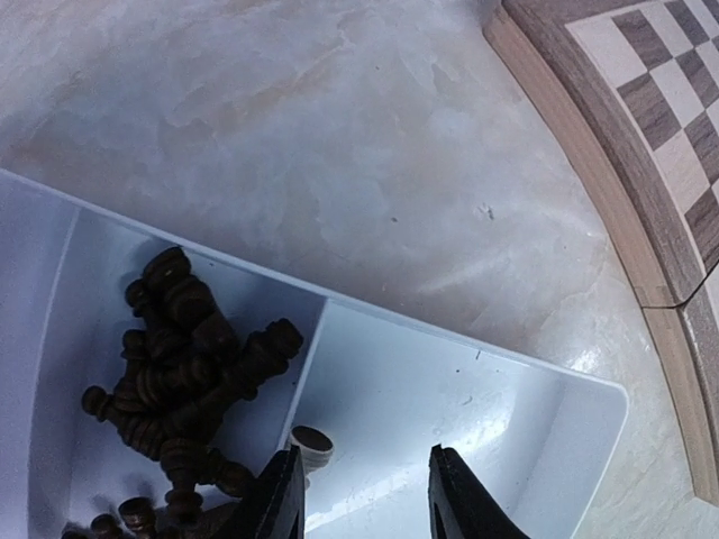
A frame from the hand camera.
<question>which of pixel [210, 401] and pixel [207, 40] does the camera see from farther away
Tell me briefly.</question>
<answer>Pixel [207, 40] lies farther out.</answer>
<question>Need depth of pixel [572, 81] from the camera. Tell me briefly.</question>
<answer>Pixel [572, 81] sits about 124mm away.</answer>
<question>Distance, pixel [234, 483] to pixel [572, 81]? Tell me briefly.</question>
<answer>Approximately 188mm.</answer>
